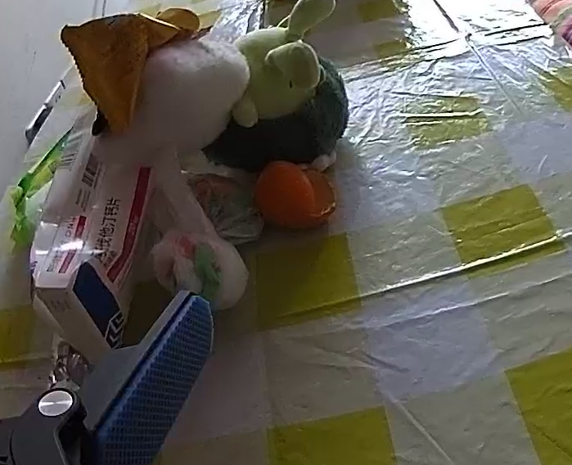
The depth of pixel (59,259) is 236 mm.
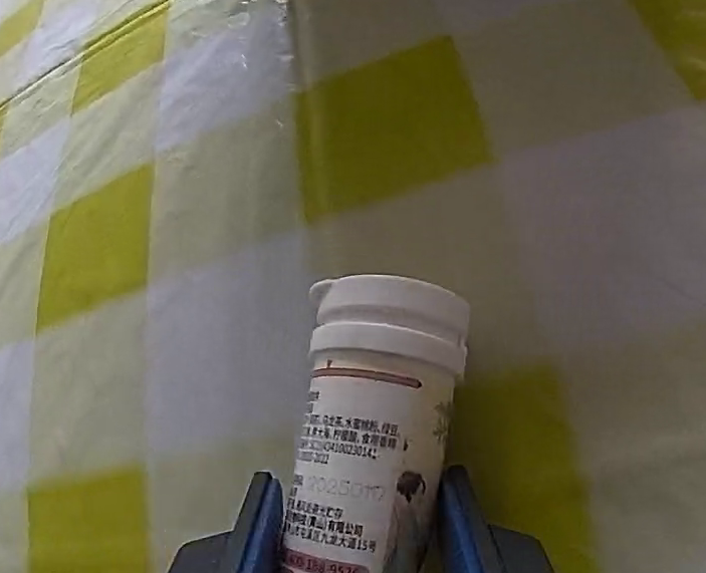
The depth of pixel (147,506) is 157 mm.
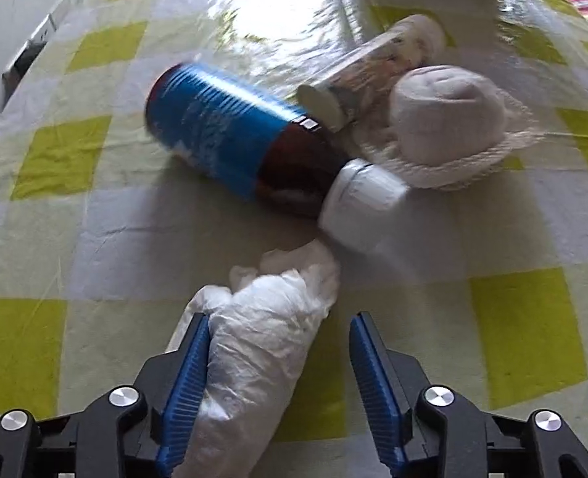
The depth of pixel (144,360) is 135 mm.
